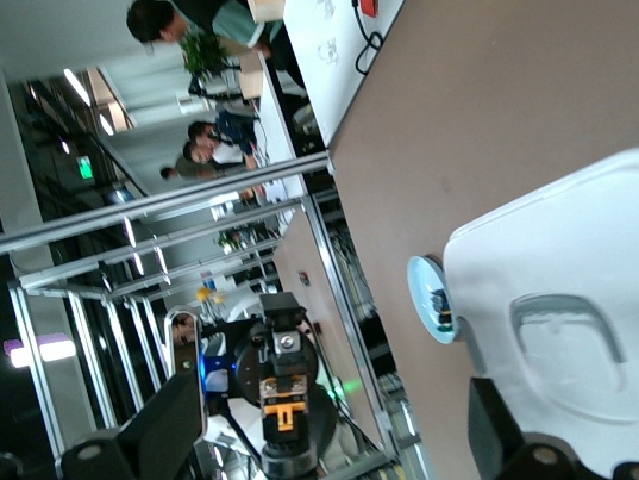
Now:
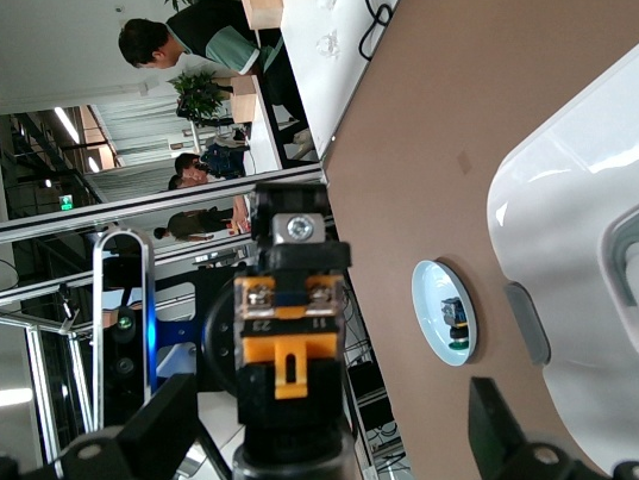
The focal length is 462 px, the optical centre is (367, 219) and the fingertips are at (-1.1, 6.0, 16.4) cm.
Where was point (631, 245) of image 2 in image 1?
[523, 316]
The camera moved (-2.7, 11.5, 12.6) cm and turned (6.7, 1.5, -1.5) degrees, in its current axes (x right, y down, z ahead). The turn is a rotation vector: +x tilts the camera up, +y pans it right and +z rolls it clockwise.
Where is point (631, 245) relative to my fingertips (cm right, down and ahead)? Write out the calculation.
Match in image 1: (523, 316)
Lens distortion: small
Corrected for the turn = (523, 316) rotated by (-6.7, -1.5, 1.5) degrees = (511, 377)
Parallax in y = 377 - 245 = 132 px
Pixels from centre = 377 - 219 = 158 px
Depth = (focal length * move down - pixels from centre * move ahead) / parallax = (462 * 11.5 - 158 * 12.6) / 132 = (5313 - 1990.8) / 132 = 3322.2 / 132 = 25.2 cm
Right of the camera = (x - centre x) * depth / focal length = (631 - 367) * 25.2 / 462 = 14.4 cm
Down from the camera = (y - centre y) * depth / focal length = (245 - 219) * 25.2 / 462 = 1.4 cm
Offset = (right, down, depth) - fingertips = (14.4, 1.4, 25.2) - (-1.1, 6.0, 16.4) = (15.5, -4.6, 8.8) cm
Between the fingers? no
